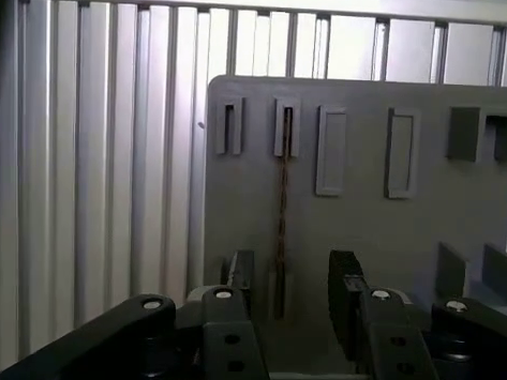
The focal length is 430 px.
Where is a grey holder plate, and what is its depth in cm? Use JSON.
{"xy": [379, 191], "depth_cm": 28.3}
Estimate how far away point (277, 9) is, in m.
0.279
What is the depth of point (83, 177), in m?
0.291
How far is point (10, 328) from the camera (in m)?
0.301
